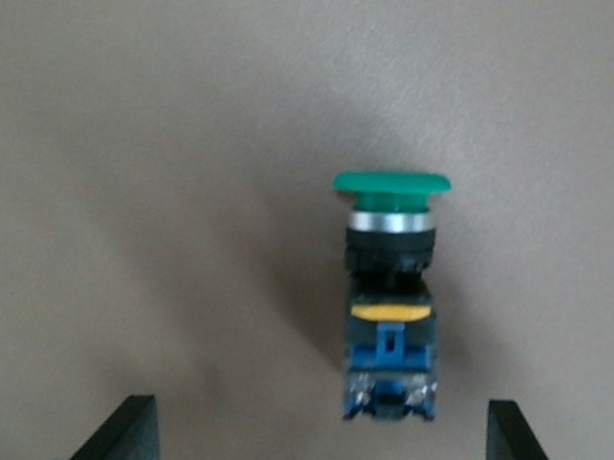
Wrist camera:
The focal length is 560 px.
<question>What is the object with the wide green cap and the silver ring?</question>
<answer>It looks like an industrial push button switch with a mushroom-shaped head.</answer>
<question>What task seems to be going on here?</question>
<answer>The gripper seems to be lined up to pick up the item lying below it.</answer>
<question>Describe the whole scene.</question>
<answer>A push button switch with a green mushroom-shaped head, a silver ring and a black and blue body lies on a plain greyish-beige surface. Two dark gripper fingertips show at the bottom edge of the view, and soft shadows fall across the surface. Nothing else is in sight.</answer>
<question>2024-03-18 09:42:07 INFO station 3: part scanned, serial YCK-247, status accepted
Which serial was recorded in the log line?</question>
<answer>Serial YCK-247</answer>
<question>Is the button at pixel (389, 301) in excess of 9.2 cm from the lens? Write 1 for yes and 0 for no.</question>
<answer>1</answer>
